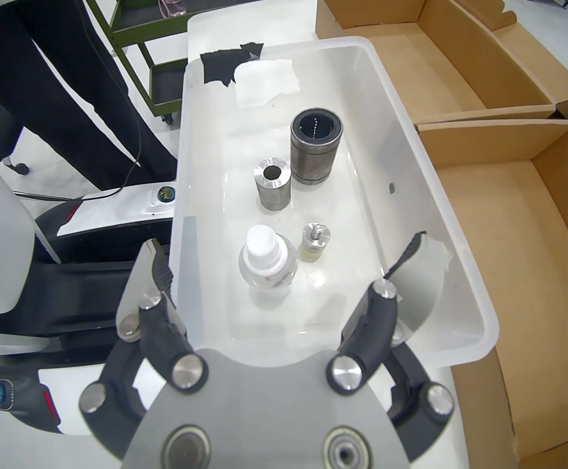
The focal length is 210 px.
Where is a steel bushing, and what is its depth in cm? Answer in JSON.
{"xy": [272, 183], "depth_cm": 20.9}
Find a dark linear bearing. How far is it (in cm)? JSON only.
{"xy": [316, 147], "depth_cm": 20.0}
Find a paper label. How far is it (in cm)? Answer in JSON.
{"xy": [261, 83], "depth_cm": 24.1}
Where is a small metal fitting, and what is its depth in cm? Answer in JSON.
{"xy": [316, 241], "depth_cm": 18.9}
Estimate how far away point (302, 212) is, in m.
0.251
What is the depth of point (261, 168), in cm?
21.7
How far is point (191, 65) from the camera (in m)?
0.216
